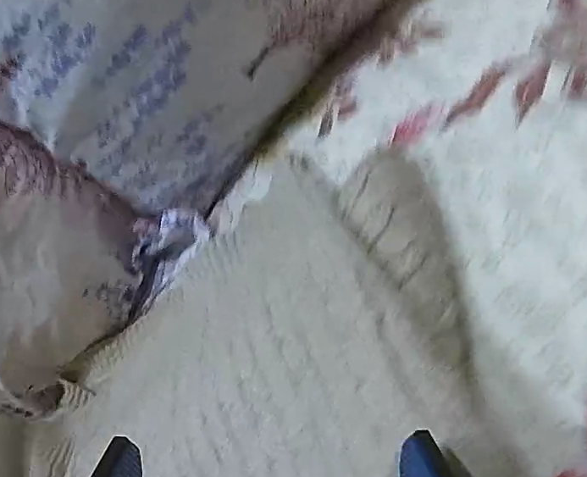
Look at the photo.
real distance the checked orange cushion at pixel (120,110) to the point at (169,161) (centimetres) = No checked orange cushion in view.
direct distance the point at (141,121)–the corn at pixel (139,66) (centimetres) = No corn in view.
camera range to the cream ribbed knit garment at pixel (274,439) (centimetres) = 21.6
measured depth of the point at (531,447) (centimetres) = 13.1
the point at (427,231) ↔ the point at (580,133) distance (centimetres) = 7.0
